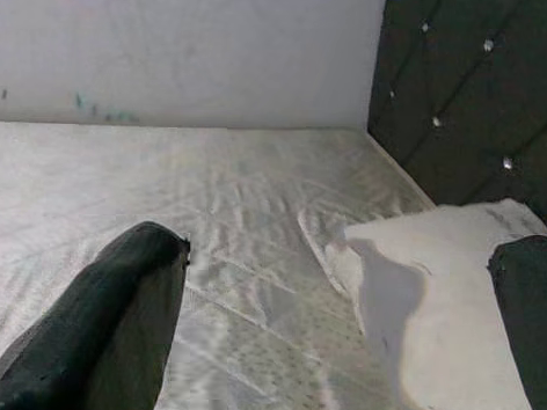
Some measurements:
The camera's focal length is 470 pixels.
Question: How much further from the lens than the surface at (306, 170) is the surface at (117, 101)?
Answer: 20.8 cm

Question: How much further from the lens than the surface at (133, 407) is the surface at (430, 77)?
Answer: 99.7 cm

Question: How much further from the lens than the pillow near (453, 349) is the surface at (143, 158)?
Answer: 71.9 cm

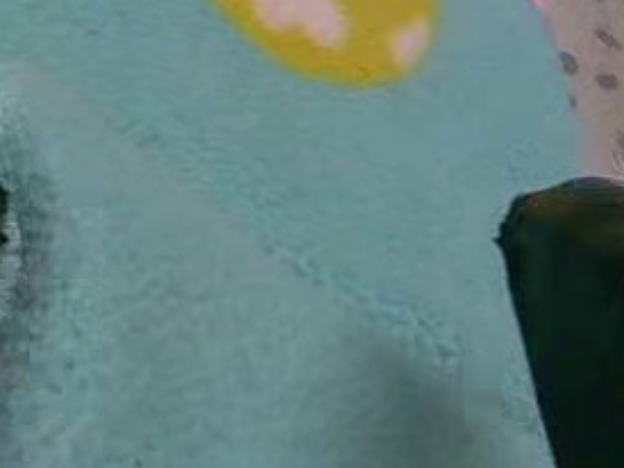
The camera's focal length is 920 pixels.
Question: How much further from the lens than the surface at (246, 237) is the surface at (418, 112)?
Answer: 4.9 cm

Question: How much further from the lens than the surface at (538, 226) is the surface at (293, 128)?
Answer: 5.4 cm

